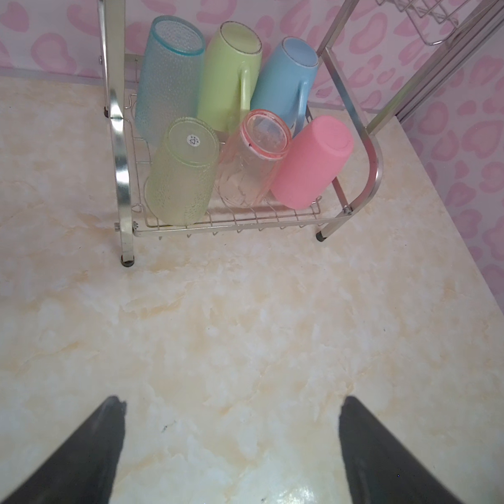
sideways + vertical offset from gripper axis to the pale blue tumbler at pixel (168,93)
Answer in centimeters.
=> 6 cm to the left, 9 cm up.
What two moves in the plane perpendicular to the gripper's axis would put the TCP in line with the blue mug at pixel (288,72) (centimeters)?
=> 8 cm to the right, 12 cm up.
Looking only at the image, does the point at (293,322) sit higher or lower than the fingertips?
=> Higher.
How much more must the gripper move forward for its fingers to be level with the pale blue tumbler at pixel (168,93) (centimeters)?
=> About 29 cm.
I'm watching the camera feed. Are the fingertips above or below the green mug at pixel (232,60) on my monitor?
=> Below.
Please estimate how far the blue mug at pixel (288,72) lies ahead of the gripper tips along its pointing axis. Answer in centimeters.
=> About 37 cm.
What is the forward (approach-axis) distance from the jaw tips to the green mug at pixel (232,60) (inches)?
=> About 13 in.
